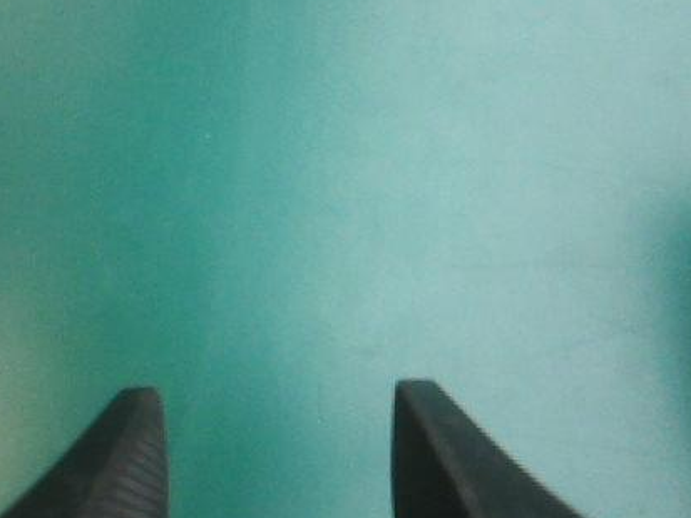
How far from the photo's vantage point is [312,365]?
9.73 inches

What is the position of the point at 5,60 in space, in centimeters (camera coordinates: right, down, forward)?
(-10.6, -6.2, 25.0)

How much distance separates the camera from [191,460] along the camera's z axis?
9.38 inches

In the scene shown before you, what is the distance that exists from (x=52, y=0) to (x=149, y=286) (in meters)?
0.098

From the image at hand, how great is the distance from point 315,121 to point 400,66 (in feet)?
0.110

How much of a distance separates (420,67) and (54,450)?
0.531ft

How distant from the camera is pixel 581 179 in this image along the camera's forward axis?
26.7cm

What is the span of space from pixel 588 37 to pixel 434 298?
0.101 meters

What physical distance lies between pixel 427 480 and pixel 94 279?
0.168 m

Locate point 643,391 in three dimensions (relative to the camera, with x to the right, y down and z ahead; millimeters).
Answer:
(88, 39, 259)

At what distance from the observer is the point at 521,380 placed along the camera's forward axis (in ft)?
0.836

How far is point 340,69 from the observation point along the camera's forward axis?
10.36 inches

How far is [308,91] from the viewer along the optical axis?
0.261 m

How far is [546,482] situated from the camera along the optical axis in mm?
251

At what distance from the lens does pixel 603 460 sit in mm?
254

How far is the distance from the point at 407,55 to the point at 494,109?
33mm

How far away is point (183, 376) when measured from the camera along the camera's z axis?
24.1cm

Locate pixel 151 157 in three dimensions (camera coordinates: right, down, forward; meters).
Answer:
(-0.060, -0.031, 0.251)
